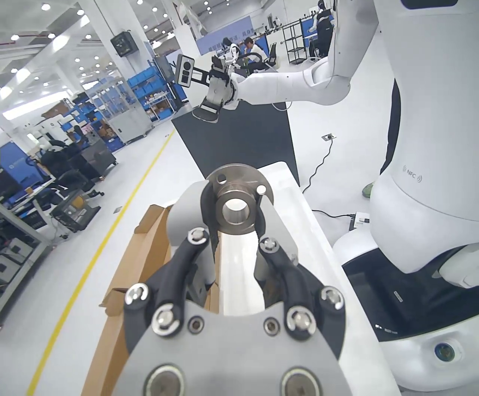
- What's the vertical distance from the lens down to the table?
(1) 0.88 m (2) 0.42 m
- 2
